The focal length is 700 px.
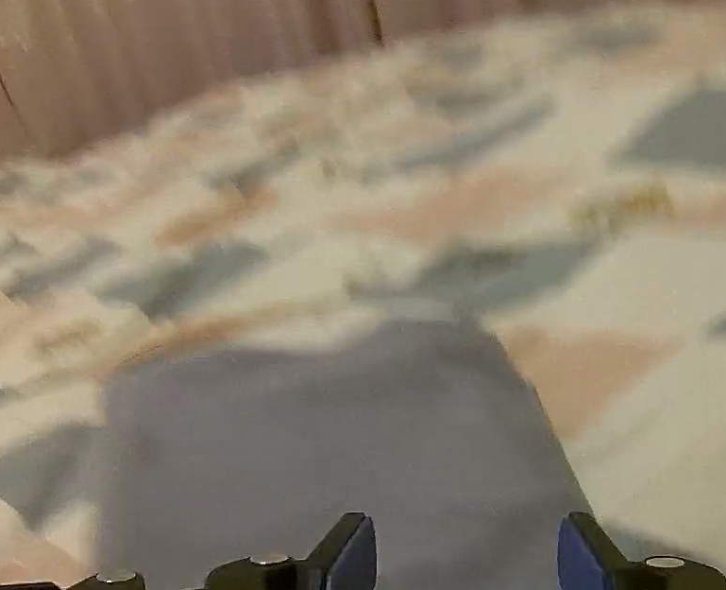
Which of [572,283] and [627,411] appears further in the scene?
[572,283]

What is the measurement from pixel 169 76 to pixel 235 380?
186.8cm

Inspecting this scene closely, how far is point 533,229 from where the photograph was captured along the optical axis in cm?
52.1

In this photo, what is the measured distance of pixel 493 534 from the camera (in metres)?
0.241

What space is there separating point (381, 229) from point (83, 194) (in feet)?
2.293

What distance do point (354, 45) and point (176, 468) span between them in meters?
1.784

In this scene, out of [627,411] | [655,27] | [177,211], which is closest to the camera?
[627,411]

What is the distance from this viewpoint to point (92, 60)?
198.5 cm

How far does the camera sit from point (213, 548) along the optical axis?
0.270 metres

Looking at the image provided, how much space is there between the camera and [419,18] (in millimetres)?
1864

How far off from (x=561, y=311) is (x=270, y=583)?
13.48 inches

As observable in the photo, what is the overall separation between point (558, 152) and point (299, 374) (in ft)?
1.222

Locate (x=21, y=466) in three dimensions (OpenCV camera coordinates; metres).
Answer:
(-0.227, 0.104, 0.414)

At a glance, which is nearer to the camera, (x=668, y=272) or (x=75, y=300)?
(x=668, y=272)

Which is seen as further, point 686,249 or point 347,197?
point 347,197

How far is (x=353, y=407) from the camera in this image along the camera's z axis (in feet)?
1.029

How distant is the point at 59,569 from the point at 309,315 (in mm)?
252

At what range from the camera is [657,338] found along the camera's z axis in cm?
34.9

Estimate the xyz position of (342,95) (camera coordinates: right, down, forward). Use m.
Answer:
(-0.037, -0.310, 1.070)

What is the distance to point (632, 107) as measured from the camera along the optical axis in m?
0.596

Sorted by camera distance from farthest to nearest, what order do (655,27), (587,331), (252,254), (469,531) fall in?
(655,27)
(252,254)
(587,331)
(469,531)

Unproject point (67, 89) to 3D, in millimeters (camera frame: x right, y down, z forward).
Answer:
(-941, -658, 2032)

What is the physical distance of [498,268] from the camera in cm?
48.5
